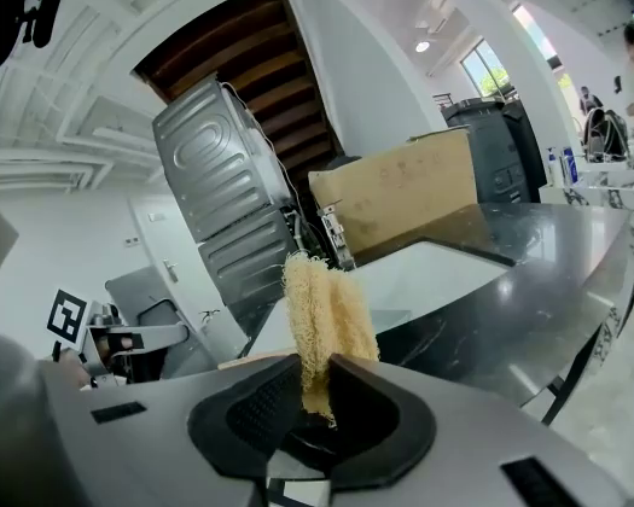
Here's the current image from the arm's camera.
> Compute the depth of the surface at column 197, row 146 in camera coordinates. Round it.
I'd say 0.76 metres.
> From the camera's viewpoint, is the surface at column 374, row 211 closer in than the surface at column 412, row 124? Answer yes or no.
yes
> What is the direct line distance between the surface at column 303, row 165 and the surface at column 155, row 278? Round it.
Somewhere around 2.33 metres.
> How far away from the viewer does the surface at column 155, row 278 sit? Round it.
Around 1.69 metres.
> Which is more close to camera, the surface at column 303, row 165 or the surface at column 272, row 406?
Should be the surface at column 272, row 406.
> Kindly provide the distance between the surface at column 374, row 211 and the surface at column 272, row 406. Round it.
0.57 metres
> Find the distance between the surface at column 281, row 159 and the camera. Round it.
Its depth is about 2.21 metres.
